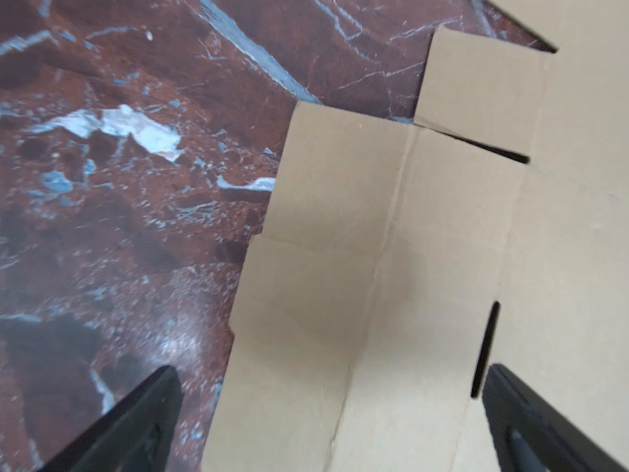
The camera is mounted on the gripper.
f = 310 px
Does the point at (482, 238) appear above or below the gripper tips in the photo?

Above

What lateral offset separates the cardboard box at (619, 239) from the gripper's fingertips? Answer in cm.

Right: 13.5 cm

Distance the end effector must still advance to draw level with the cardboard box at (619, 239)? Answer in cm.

6.2 cm

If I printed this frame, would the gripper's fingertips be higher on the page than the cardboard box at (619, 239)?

No

